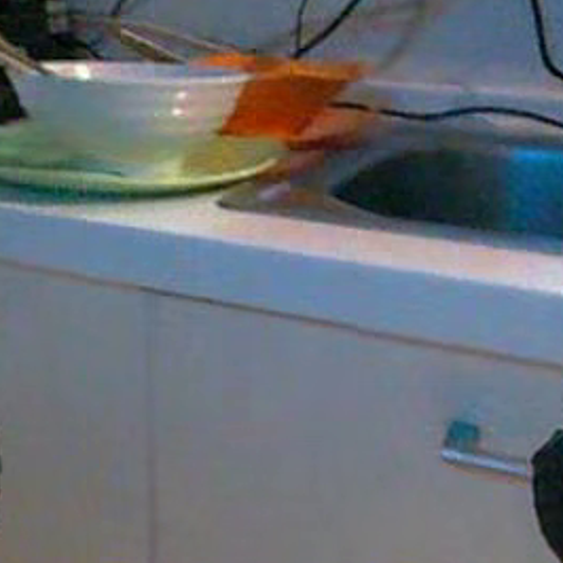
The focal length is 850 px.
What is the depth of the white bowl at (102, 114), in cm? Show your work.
Real size ≈ 12.9 cm
Opposite edges: (28, 114), (229, 114)
Apparent size = 229 - 28 = 201 px
Distance from the camera = focal length * real size / apparent size = 850 * 12.9 / 201 = 54.6 cm
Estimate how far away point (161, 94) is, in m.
0.513
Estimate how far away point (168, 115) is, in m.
0.525
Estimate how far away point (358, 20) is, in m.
0.857
